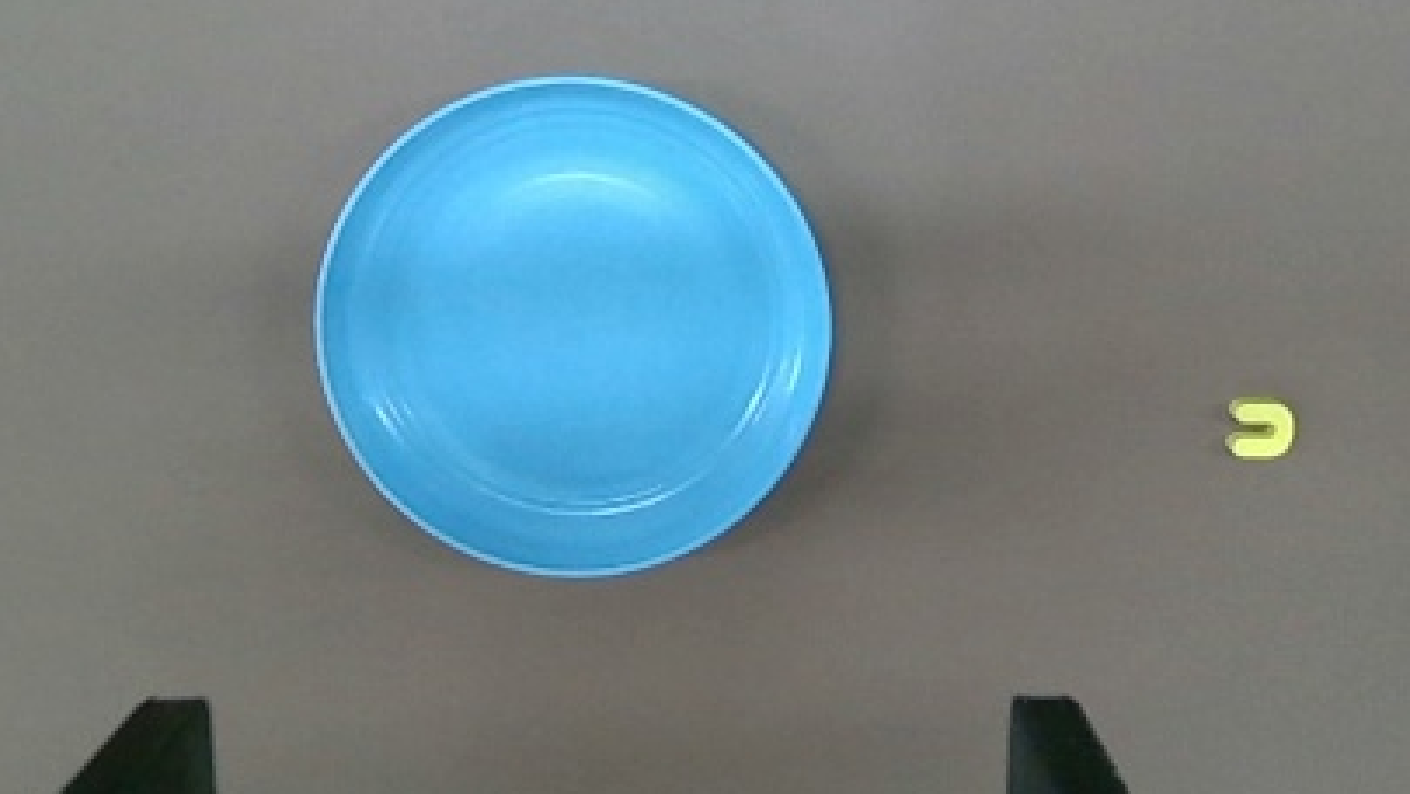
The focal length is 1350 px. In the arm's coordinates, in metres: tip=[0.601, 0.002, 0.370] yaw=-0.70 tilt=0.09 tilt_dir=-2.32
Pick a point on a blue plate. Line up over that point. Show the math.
Blue plate: at (572, 329)
Spot straight below the gripper: (678, 203)
Error right in the image ≈ -0.043 m
Error up in the image ≈ -0.050 m
Image right, in the arm's axes = (cos(yaw), sin(yaw)) = (cos(-0.70), sin(-0.70)) = (0.765, -0.644)
Image up, in the arm's axes = (-sin(yaw), cos(yaw)) = (0.644, 0.765)
Move = error right × image right + error up × image up = -0.043 × (0.765, -0.644) + (-0.050) × (0.644, 0.765) = (-0.065, -0.011) m
New position = tip + move = (0.601, 0.002) + (-0.065, -0.011) = (0.536, -0.009) m
Length of the move = √((-0.065)² + (-0.011)²) = 0.066 m
Lined up before the move (within 0.02 m)? 0.066 ≥ 0.02, so no
